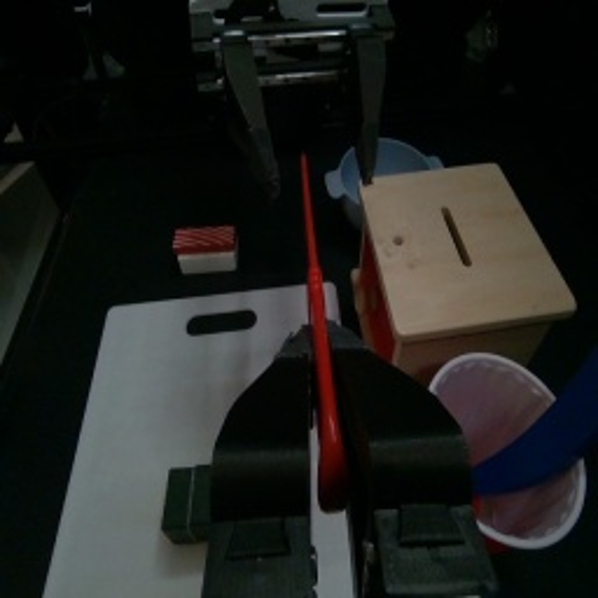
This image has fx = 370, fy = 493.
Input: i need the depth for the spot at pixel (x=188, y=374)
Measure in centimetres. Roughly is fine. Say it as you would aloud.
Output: thirty-seven centimetres
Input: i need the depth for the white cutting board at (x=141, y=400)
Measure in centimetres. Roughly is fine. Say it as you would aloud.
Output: thirty-six centimetres
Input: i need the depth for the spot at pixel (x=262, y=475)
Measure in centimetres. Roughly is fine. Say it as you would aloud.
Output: seven centimetres
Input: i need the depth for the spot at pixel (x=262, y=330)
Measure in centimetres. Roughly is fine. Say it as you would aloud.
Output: forty centimetres
